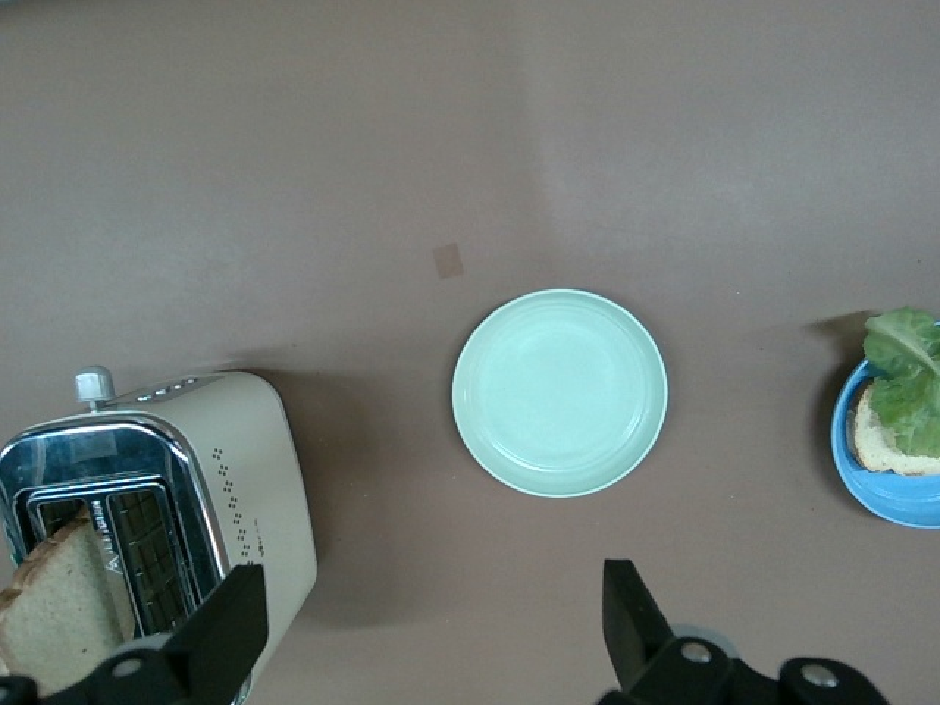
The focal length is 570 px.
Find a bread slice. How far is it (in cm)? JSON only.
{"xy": [876, 451], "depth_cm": 53.0}
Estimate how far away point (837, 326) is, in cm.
53.0
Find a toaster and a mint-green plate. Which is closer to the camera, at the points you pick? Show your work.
Toaster: at (181, 466), depth ≈ 39.1 cm
Mint-green plate: at (560, 378), depth ≈ 54.3 cm
Comparison: 39.1 < 54.3
Answer: toaster
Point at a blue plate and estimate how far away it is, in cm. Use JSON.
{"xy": [902, 500], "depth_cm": 54.3}
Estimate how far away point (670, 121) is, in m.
0.51
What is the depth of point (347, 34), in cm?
50.7
